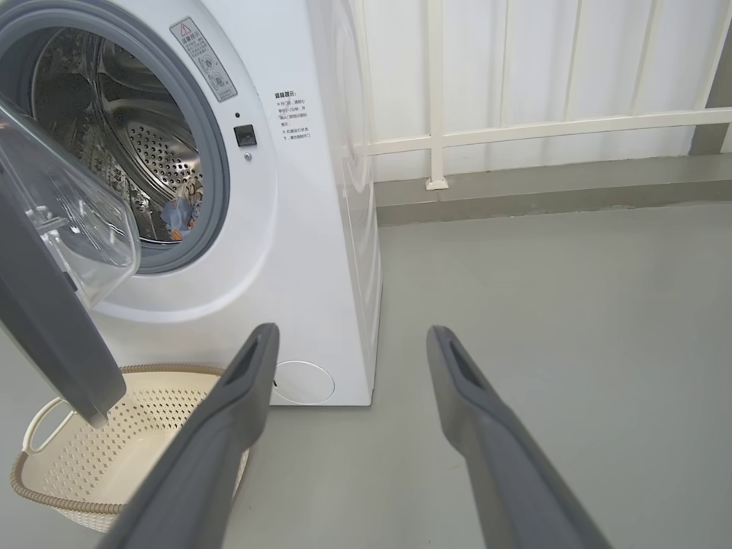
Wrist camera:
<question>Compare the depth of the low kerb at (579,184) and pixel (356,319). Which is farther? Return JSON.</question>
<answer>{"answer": "low kerb at (579,184)"}</answer>
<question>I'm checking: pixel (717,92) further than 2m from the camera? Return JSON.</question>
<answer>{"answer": false}</answer>
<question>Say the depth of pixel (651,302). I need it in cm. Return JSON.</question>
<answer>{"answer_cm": 77.8}</answer>
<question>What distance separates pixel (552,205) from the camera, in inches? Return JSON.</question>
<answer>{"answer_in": 47.1}</answer>
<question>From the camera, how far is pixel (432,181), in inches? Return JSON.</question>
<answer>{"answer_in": 48.3}</answer>
